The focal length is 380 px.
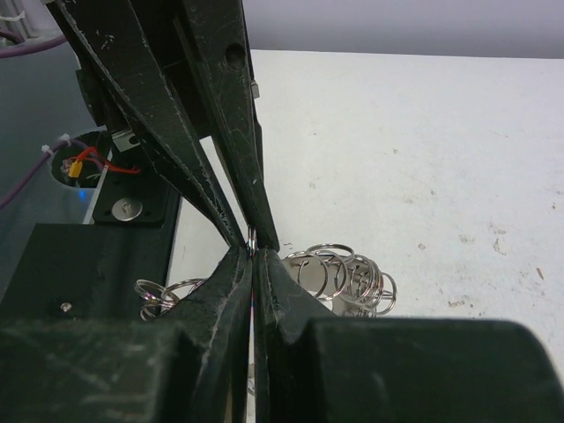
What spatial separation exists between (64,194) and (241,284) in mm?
356

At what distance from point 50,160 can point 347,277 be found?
1.246ft

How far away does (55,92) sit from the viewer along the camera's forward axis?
494mm

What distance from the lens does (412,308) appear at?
33.9cm

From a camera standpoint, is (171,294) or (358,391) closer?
(358,391)

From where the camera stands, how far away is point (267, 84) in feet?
1.784

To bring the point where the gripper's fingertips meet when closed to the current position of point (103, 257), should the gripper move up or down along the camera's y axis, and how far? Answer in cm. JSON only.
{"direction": "down", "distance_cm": 2.5}

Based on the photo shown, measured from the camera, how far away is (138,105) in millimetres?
134

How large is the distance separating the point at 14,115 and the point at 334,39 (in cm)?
48.5

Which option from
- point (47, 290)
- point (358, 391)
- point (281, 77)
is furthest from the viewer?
point (281, 77)

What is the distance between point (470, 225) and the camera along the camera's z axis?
0.405 m

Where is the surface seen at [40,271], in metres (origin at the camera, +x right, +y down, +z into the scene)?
(-0.216, 0.054, 0.328)

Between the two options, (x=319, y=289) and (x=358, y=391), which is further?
(x=319, y=289)

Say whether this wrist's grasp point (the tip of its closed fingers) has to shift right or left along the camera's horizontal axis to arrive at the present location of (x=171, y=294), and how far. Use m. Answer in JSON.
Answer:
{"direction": "left", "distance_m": 0.084}

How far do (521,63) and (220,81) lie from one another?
0.655 metres

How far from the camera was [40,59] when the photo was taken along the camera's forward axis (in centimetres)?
54.1

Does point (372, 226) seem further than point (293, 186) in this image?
No

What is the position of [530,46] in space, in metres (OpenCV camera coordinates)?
(0.418, -0.278, 0.661)

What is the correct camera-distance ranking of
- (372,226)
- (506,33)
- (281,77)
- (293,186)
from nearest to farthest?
(372,226) < (293,186) < (281,77) < (506,33)

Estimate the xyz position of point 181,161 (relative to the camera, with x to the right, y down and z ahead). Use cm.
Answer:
(-3.8, -1.9, 14.2)

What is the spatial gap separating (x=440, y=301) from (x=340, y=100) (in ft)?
0.994

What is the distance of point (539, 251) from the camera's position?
0.390 m

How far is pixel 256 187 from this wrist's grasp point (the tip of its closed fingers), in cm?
2.8

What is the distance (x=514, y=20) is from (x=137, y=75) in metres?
0.701

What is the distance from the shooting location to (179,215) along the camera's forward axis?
386 mm

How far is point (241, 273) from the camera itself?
4.72 inches

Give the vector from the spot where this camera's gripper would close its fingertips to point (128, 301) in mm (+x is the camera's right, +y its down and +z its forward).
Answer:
(-120, 59, 170)
